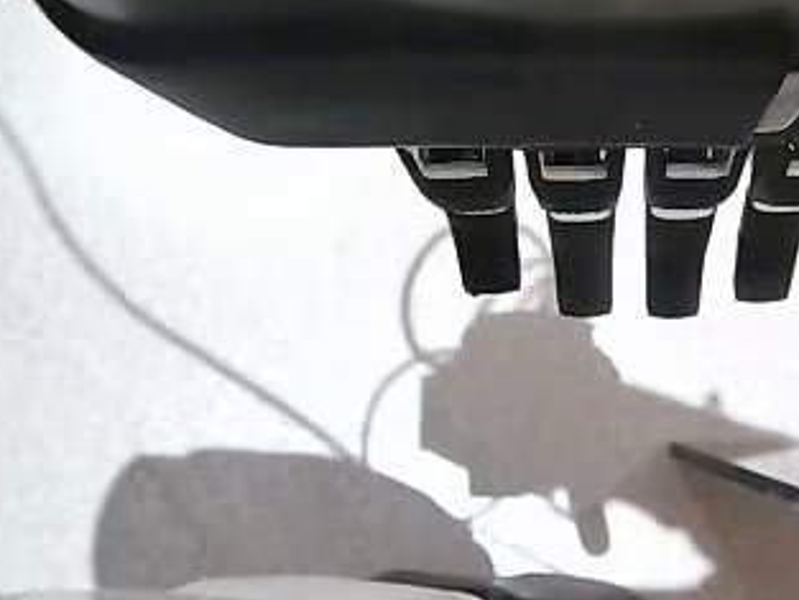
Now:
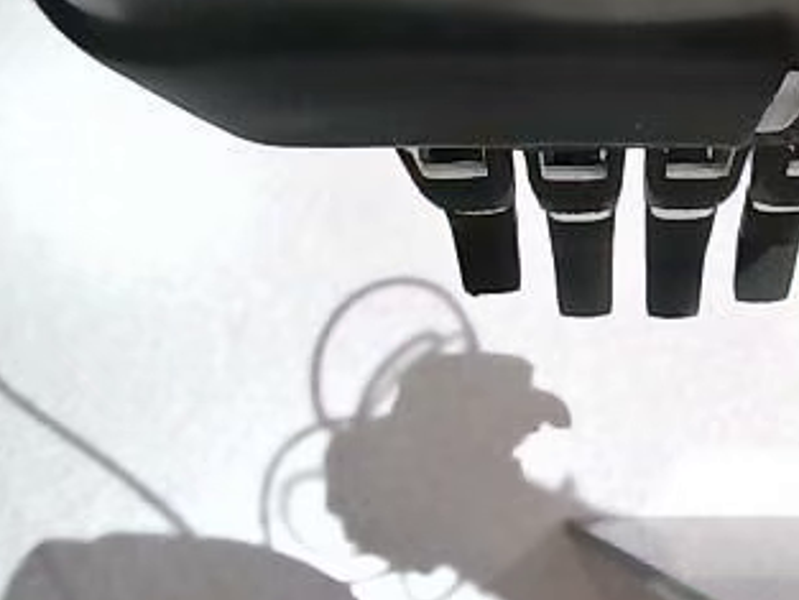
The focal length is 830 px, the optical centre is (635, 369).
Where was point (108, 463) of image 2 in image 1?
[220, 373]
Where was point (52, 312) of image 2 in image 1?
[162, 223]
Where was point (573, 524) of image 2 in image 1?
[677, 447]
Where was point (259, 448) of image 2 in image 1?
[364, 360]
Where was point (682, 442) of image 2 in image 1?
[794, 361]
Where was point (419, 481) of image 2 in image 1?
[523, 396]
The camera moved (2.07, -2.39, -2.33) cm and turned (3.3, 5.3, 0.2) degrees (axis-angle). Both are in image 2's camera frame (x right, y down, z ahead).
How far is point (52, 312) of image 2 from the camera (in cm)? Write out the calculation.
In image 1: (162, 223)
Lens distortion: small
Corrected for the turn = (162, 223) rotated by (-3.3, -5.3, -0.2) degrees = (59, 267)
Parallax in y = 267 - 312 = -45 px
Pixels from centre = 267 - 369 = -102 px
Depth = (focal length · move down - pixels from centre · move ahead) / parallax = (830 · (-2.39) - (-102) · (-2.33)) / (-45) = (-1983.7 - 237.66) / (-45) = -2221.36 / (-45) = 49.4 cm
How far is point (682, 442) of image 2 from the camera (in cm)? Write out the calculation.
In image 1: (794, 361)
Lens distortion: small
Corrected for the turn = (794, 361) rotated by (-3.3, -5.3, -0.2) degrees = (716, 408)
Parallax in x = 716 - 682 = 34 px
Pixels from centre = 716 - 635 = 81 px
Depth = (focal length · move right - pixels from centre · move ahead) / parallax = (830 · 2.07 - 81 · (-2.33)) / 34 = (1718.1 - (-188.73)) / 34 = 1906.83 / 34 = 56.1 cm
